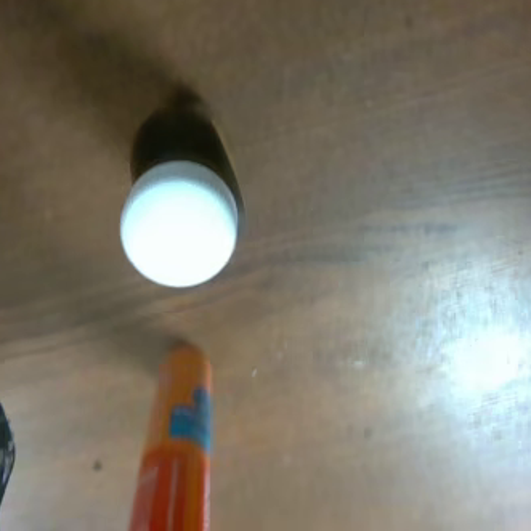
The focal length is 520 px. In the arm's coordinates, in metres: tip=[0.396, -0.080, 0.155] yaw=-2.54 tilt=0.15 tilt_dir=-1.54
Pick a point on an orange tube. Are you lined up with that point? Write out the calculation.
Orange tube: pixel (170, 504)
Going straight down, the gripper lands at: (230, 214)
Offset right in the image ≈ -0.023 m
Offset up in the image ≈ -0.076 m
Image right, in the arm's axes = (cos(yaw), sin(yaw)) = (cos(-2.54), sin(-2.54)) = (-0.824, -0.566)
Image up, in the arm's axes = (-sin(yaw), cos(yaw)) = (0.566, -0.824)
Move = offset right × image right + offset up × image up = -0.023 × (-0.824, -0.566) + (-0.076) × (0.566, -0.824) = (-0.024, 0.076) m
Target = tip + move = (0.396, -0.080) + (-0.024, 0.076) = (0.372, -0.004) m
Length of the move = √((-0.024)² + 0.076²) = 0.080 m
Lined up (within 0.02 m)? 0.080 ≥ 0.02, so no
